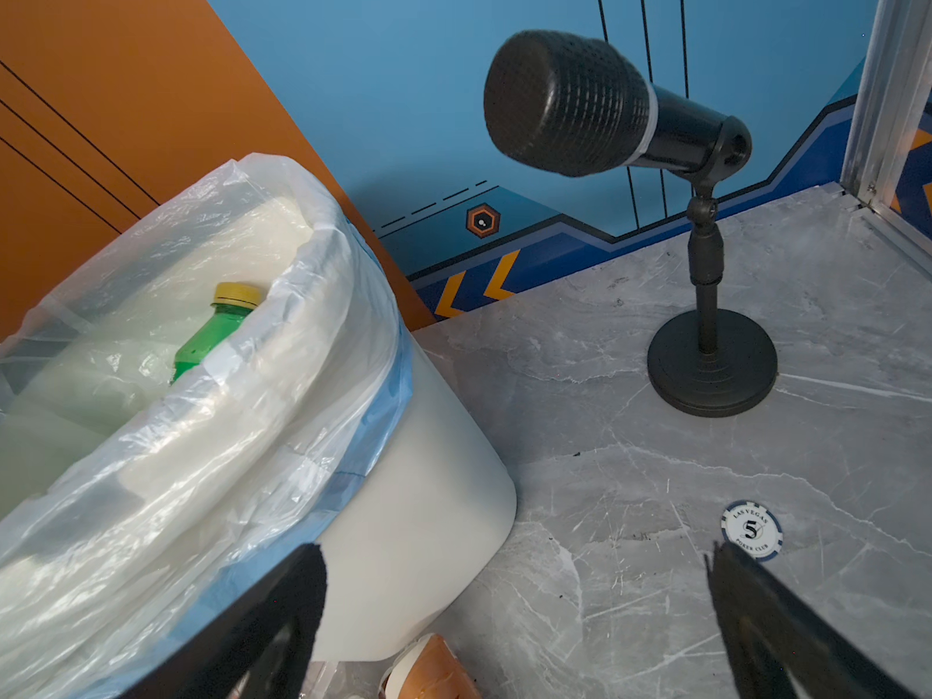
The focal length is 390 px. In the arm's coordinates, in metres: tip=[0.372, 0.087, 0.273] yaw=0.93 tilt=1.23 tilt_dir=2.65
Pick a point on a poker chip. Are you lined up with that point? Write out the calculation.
Poker chip: at (752, 528)
Spot straight below the gripper: (652, 663)
Gap right in the picture: about 0.091 m
Gap up in the picture: about 0.072 m
Picture right, in the arm's axes = (cos(yaw), sin(yaw)) = (cos(0.93), sin(0.93)) = (0.598, 0.802)
Picture up, in the arm's axes = (-sin(yaw), cos(yaw)) = (-0.802, 0.598)
Move = gap right * picture right + gap up * picture up = 0.091 * (0.598, 0.802) + 0.072 * (-0.802, 0.598) = (-0.003, 0.116) m
Target = tip + move = (0.372, 0.087) + (-0.003, 0.116) = (0.369, 0.203) m
Length of the move = sqrt((-0.003)^2 + 0.116^2) = 0.116 m
Lined up (within 0.02 m)? 0.116 >= 0.02, so no
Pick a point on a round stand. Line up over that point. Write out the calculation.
Round stand: at (708, 362)
Spot straight below the gripper: (652, 663)
Gap right in the picture: about 0.103 m
Gap up in the picture: about 0.205 m
Picture right, in the arm's axes = (cos(yaw), sin(yaw)) = (cos(0.93), sin(0.93)) = (0.598, 0.802)
Picture up, in the arm's axes = (-sin(yaw), cos(yaw)) = (-0.802, 0.598)
Move = gap right * picture right + gap up * picture up = 0.103 * (0.598, 0.802) + 0.205 * (-0.802, 0.598) = (-0.103, 0.205) m
Target = tip + move = (0.372, 0.087) + (-0.103, 0.205) = (0.269, 0.292) m
Length of the move = sqrt((-0.103)^2 + 0.205^2) = 0.229 m
Lined up to begin with (within 0.02 m)? 0.229 >= 0.02, so no
